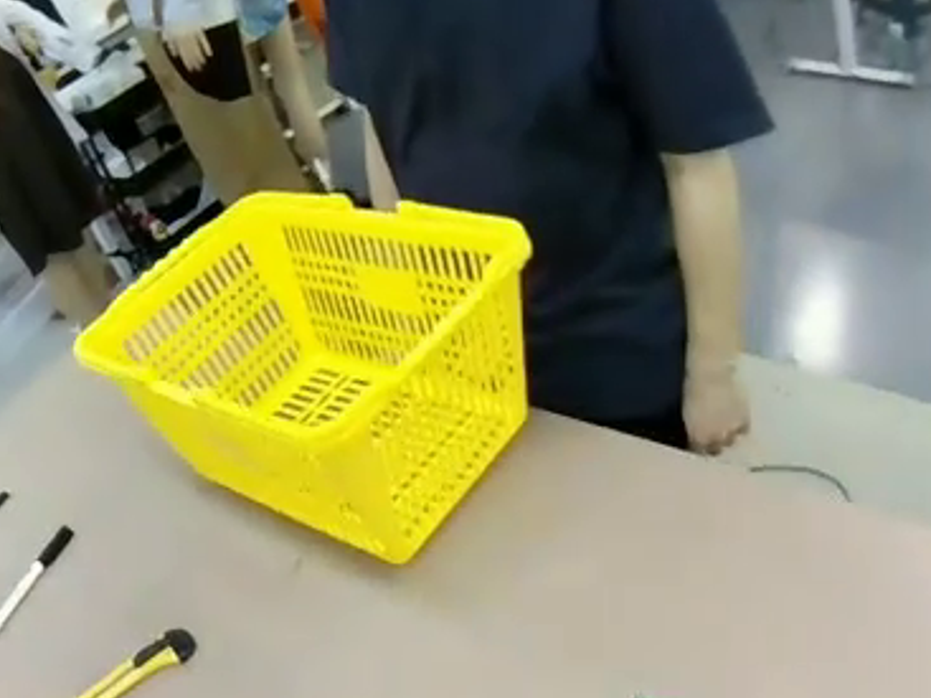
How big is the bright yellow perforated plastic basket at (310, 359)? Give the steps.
True span ~ 32.5 cm
Edges: (216, 482), (463, 213)
Span in pixels = sqrt((463 - 216)**2 + (482 - 213)**2) = 365 px
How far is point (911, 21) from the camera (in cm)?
283.7
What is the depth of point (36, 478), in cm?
101.9
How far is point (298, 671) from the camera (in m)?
0.697
